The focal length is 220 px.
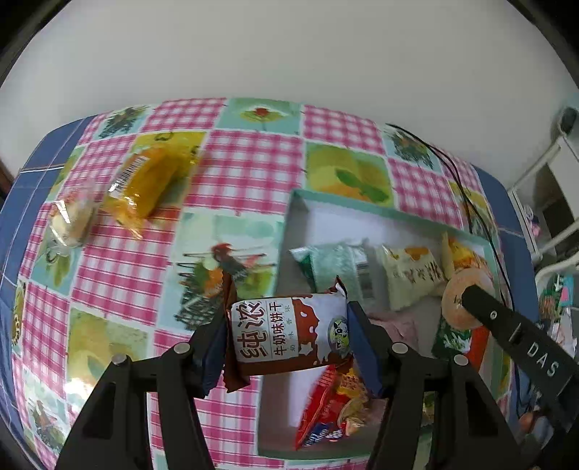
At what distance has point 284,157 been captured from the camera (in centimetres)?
24.7

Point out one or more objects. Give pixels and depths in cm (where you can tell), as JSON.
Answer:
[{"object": "brown-and-white milk biscuit packet", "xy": [290, 333], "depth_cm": 9.9}, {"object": "pink-checked patchwork cloth", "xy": [250, 170], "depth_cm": 23.3}, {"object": "small clear-wrapped pastry", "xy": [72, 221]}, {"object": "yellow wrapped cake", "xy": [148, 181], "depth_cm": 17.4}, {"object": "mint-rimmed white box", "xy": [362, 206], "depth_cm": 20.7}]

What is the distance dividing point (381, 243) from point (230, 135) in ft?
0.735

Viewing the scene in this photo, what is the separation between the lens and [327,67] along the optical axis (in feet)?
0.809

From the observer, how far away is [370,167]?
10.23 inches

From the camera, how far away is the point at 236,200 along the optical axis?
0.717ft

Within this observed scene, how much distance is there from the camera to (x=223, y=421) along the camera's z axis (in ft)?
0.453

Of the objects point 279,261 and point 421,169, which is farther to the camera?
point 421,169

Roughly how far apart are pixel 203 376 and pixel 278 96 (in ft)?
1.205

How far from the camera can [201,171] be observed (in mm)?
227

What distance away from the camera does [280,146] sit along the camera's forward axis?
0.253 meters

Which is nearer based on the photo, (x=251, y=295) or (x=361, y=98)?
(x=251, y=295)

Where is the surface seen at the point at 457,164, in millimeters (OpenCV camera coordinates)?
(327, -162, 314)

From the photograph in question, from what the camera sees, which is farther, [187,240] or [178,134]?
[178,134]

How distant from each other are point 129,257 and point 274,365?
0.184 metres

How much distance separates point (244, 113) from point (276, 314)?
11.29 inches

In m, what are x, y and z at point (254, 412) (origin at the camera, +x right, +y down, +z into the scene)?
(-0.028, 0.136, 0.146)

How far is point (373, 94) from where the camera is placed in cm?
27.6
